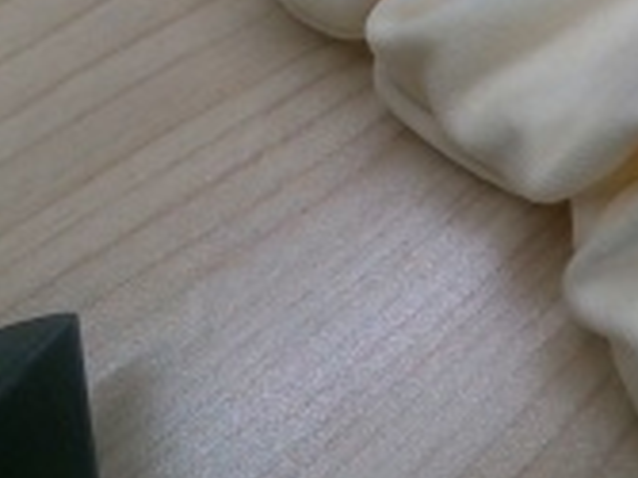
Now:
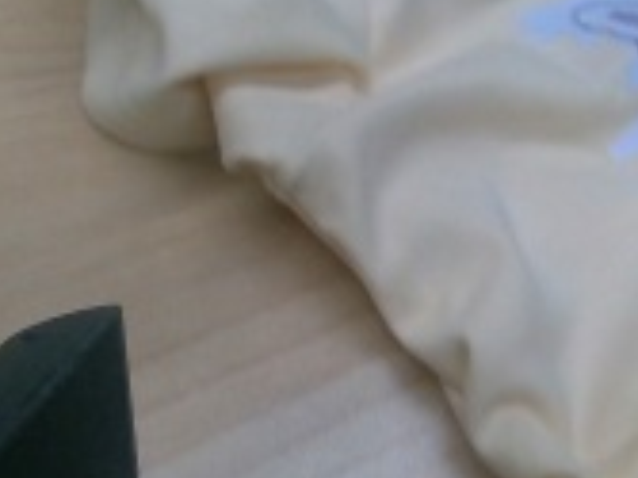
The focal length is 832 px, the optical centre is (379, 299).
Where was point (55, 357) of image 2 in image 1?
on the gripper
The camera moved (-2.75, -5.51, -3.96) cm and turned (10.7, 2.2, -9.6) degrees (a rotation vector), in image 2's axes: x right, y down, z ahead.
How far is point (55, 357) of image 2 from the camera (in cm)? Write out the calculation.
Match in image 1: it moves with the camera, so can't triangulate
Estimated depth ~ 8.4 cm
